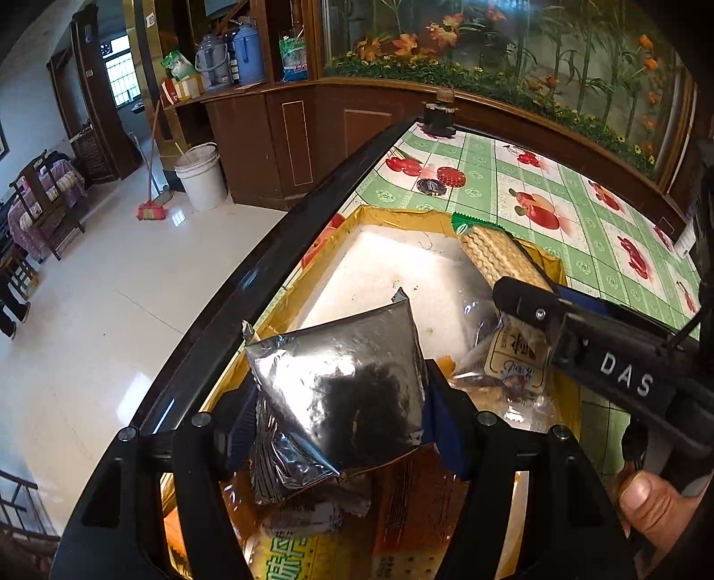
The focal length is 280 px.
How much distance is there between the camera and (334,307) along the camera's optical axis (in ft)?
0.664

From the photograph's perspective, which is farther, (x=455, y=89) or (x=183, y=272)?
(x=183, y=272)

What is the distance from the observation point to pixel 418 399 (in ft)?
0.311

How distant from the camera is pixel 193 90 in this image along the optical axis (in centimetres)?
108.4

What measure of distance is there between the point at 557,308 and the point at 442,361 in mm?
92

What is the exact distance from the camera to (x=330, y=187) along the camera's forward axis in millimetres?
302

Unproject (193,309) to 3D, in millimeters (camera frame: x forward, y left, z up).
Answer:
(1139, 696, -79)

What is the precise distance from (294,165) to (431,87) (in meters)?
0.793

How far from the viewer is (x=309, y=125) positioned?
1164 mm

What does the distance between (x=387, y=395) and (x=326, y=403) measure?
0.072 ft

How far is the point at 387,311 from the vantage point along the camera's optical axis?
0.108 m

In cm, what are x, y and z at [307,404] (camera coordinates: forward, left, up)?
(9.2, 1.3, -4.0)

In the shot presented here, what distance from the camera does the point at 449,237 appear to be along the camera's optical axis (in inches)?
8.40

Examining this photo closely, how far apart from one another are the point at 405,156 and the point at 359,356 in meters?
0.347

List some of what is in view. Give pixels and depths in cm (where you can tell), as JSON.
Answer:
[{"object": "shiny floor", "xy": [97, 312]}, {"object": "white bucket", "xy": [200, 176], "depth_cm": 140.7}, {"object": "dark wooden cabinet", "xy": [285, 134], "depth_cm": 116.7}, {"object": "broom", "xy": [152, 209], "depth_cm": 158.8}]

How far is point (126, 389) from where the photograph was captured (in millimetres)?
888

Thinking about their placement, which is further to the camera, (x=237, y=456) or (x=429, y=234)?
(x=429, y=234)

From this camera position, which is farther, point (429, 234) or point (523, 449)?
point (429, 234)
